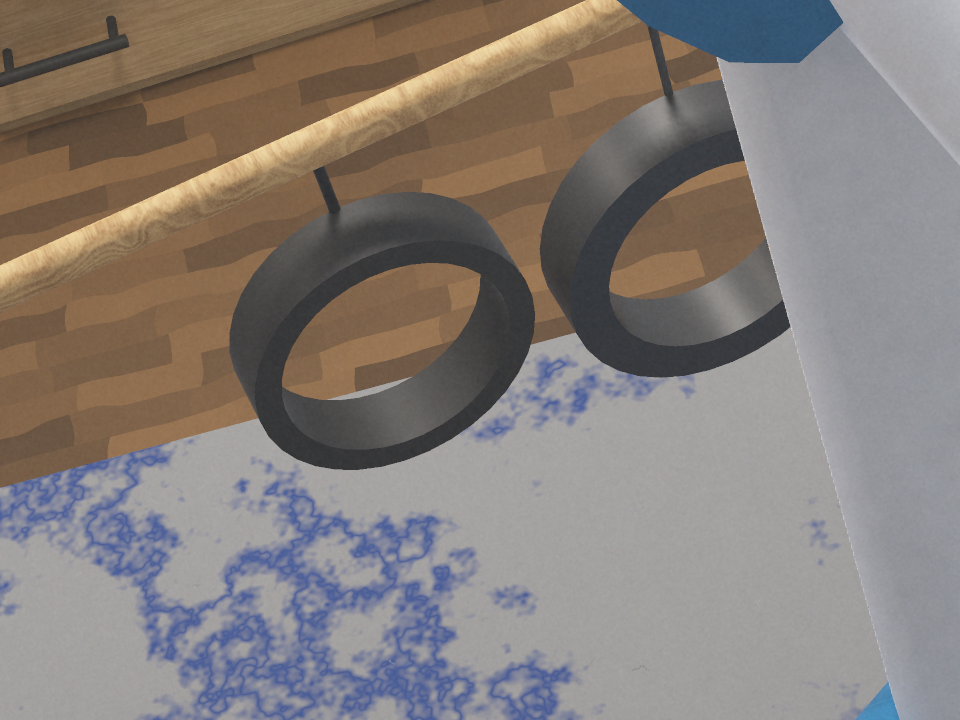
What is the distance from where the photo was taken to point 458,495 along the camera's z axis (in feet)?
3.89

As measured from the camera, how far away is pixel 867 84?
1.985ft

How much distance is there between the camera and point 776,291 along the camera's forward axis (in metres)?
0.94

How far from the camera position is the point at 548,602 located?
114.2 centimetres

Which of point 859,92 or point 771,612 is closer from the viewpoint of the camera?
point 859,92

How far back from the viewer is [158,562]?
1200 mm

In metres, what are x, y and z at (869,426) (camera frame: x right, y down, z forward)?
(0.095, 0.016, 0.698)

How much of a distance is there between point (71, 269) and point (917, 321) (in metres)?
0.28

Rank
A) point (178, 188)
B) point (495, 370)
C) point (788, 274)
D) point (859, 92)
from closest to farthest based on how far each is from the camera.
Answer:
point (859, 92) < point (788, 274) < point (178, 188) < point (495, 370)

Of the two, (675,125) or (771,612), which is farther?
(771,612)

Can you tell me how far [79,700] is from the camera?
116.4cm

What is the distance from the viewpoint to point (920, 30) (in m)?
0.52

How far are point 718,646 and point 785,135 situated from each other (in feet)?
1.67

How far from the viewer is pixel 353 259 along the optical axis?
2.791ft

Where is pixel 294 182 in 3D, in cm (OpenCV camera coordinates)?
(-14.4, -13.8, 221.7)

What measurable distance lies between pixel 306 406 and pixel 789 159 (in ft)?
1.02

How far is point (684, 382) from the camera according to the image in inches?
47.18

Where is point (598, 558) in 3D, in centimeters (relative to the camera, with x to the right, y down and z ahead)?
(4.8, 8.0, 115.0)

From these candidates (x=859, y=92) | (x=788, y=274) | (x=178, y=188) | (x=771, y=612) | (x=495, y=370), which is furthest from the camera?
(x=771, y=612)

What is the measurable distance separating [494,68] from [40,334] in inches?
54.08

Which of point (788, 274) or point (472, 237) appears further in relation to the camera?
point (472, 237)

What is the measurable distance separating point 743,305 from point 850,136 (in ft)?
1.07

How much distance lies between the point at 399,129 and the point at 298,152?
3.1cm
